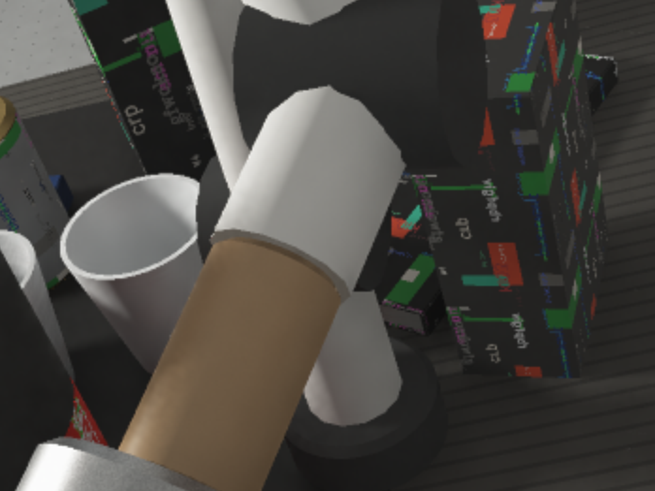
Q: Does the gap between the lens and the spot at pixel (524,337) exceed 90 cm? (yes/no)
A: No
Q: Check: the cup seen at (130,243) nearer than 100 cm to camera? (yes/no)
A: Yes
Q: depth of the box seen at (125,19)
In cm, please.
A: 77.3 cm
Q: dist the box seen at (125,19) to the cup seen at (130,243)? In cm, please.
A: 13.8 cm
